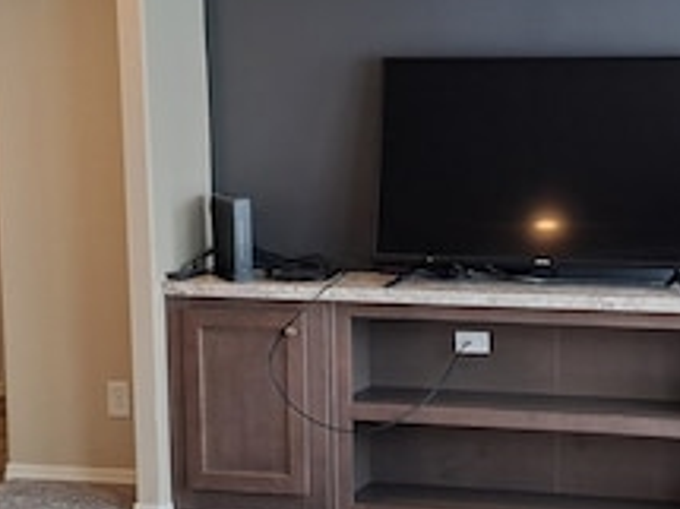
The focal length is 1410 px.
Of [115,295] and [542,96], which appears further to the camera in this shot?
[115,295]

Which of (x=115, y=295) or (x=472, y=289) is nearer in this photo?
(x=472, y=289)

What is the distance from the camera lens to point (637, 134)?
4.10 metres

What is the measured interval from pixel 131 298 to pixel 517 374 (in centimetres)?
124

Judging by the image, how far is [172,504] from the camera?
15.3 feet

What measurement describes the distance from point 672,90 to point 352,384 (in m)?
1.33

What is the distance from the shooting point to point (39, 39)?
5017 millimetres

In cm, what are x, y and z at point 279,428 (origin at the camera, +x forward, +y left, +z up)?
(448, 18, -54)

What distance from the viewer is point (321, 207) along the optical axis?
4687 mm

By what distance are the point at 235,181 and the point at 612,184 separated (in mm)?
1327

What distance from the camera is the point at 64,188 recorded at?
5046 millimetres

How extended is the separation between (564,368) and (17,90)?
2109 millimetres

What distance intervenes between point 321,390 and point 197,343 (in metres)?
0.43

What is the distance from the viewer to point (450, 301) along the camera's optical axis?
13.6ft

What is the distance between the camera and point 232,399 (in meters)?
4.54

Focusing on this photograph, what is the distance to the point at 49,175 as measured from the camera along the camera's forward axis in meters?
5.07

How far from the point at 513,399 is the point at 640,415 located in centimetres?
46

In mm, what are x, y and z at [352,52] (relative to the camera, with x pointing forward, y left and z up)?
(4586, -45, 650)

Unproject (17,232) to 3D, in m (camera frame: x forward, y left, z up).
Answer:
(5.15, 1.09, 0.08)

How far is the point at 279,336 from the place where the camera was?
4.44 m

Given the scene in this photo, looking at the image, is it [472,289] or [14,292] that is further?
[14,292]
